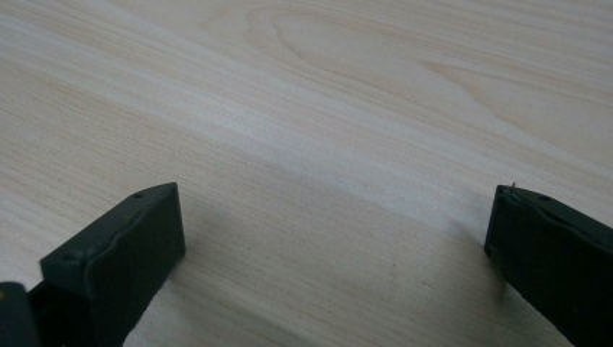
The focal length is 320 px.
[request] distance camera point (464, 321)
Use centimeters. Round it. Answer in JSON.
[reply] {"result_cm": 9}
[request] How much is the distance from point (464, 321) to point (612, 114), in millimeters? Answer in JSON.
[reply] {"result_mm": 104}
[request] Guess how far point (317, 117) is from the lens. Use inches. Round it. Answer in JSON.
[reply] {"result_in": 5}
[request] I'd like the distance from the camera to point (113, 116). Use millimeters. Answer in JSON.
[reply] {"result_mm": 121}
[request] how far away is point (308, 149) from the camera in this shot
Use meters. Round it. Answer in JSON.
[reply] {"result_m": 0.11}
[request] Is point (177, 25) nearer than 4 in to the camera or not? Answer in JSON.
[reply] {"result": false}
